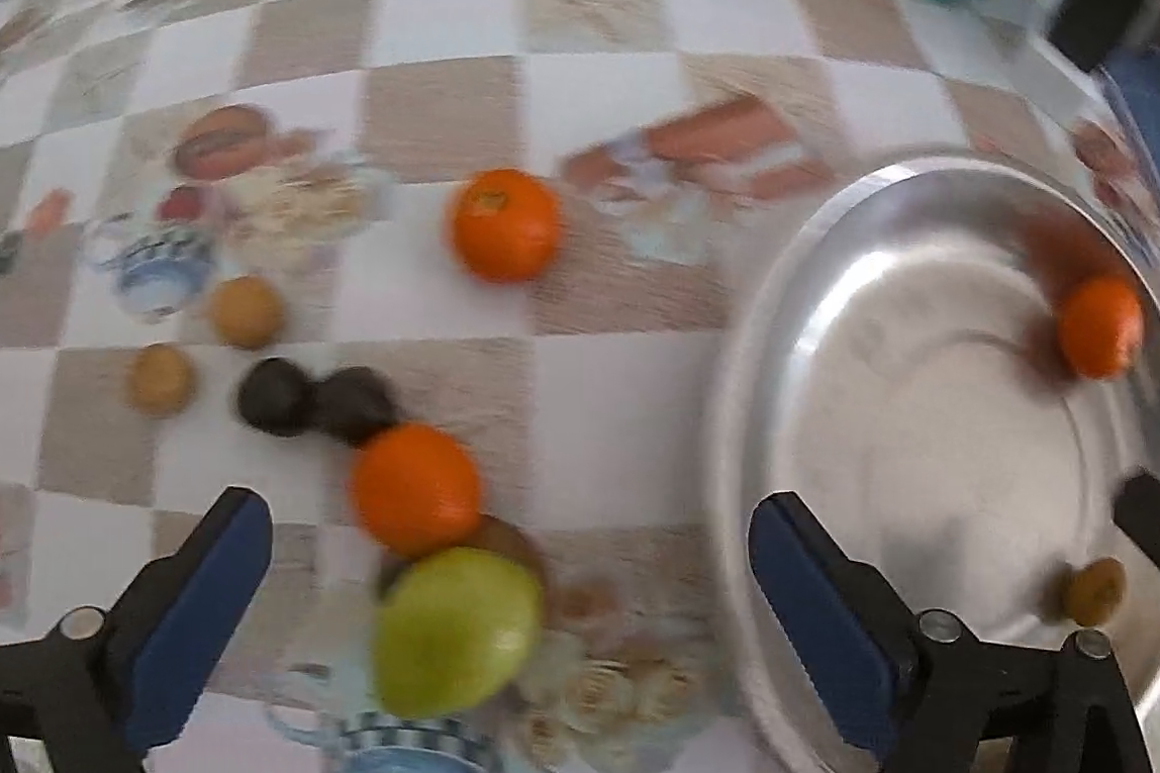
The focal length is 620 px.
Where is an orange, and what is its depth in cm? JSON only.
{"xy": [412, 482], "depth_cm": 15.6}
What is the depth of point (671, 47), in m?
0.240
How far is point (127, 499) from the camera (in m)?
0.190
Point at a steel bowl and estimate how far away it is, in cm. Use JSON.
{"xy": [895, 382], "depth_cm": 18.2}
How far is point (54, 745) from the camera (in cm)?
4.2
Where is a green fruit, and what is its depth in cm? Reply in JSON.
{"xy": [457, 623], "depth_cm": 13.8}
